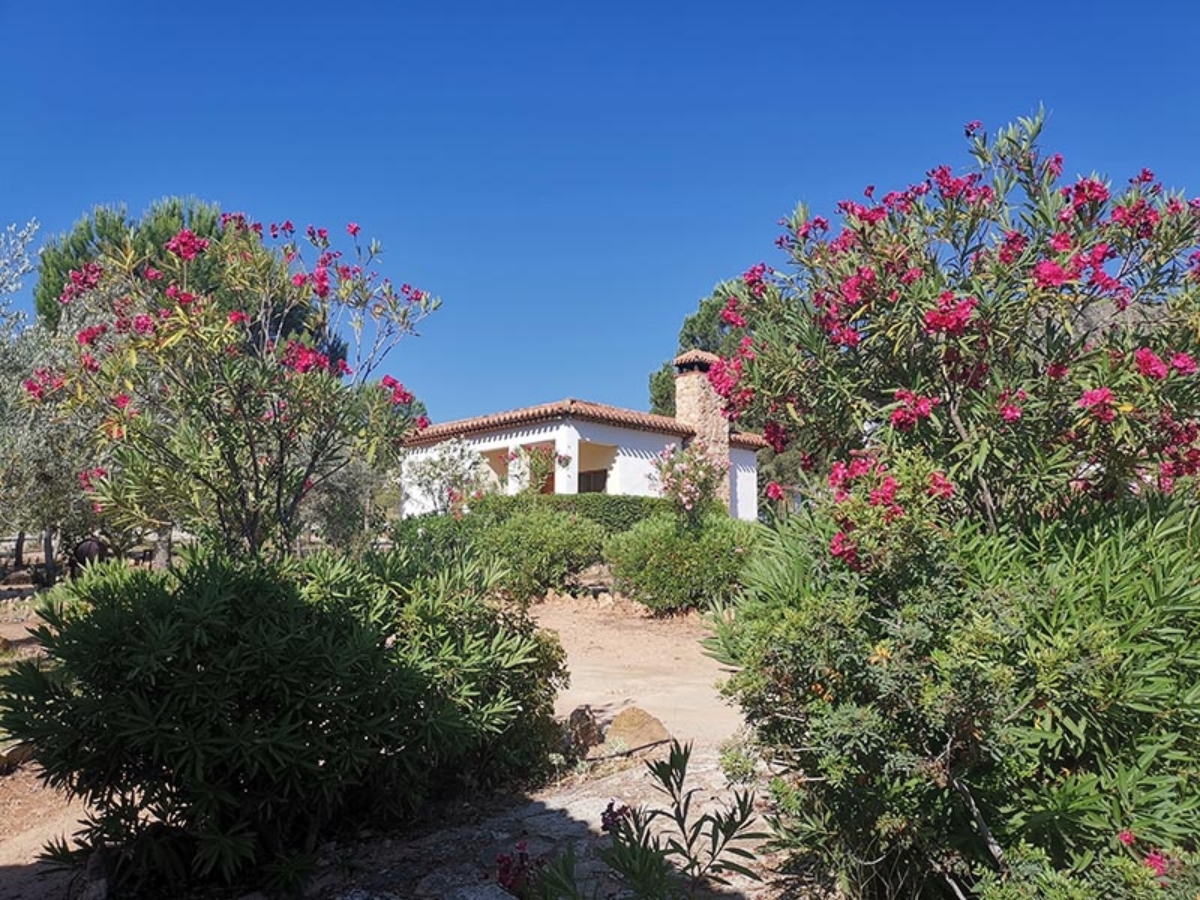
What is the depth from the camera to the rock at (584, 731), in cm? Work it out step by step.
Edge pixels: (576, 707), (590, 751)
True size across the view ~ 30.0 cm
Apparent size = sqrt((590 - 576)**2 + (751 - 707)**2) = 46 px
Focal length ~ 910 px
Distance from the camera = focal length * true size / apparent size = 910 * 30.0 / 46 = 593.5 cm
